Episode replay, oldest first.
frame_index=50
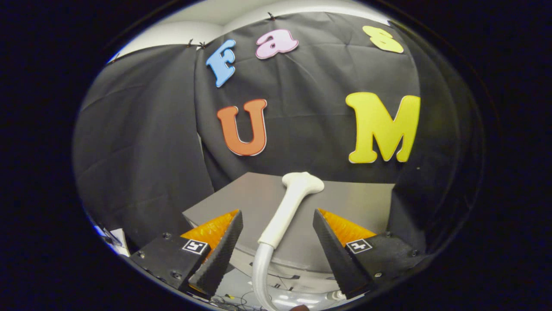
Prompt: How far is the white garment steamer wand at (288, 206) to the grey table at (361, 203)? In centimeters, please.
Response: roughly 16.8 centimetres

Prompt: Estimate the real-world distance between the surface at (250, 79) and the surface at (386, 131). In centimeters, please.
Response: roughly 63.0 centimetres

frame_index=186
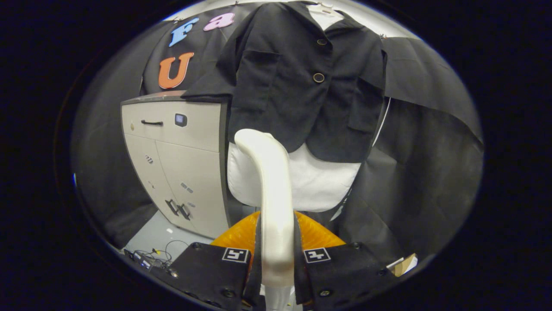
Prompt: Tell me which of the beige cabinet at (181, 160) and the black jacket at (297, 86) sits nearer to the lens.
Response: the black jacket

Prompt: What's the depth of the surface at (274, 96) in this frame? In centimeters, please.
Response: roughly 25.0 centimetres

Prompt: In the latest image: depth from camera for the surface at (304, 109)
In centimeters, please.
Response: roughly 25.9 centimetres

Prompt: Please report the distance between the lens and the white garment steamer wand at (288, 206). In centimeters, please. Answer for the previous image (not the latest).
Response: roughly 23.4 centimetres

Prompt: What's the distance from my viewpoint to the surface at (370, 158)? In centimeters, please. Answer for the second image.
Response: roughly 81.7 centimetres

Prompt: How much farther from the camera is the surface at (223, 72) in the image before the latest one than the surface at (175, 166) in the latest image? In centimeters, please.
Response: 19.2 centimetres

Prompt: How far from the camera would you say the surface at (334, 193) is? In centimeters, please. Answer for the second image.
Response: roughly 36.3 centimetres

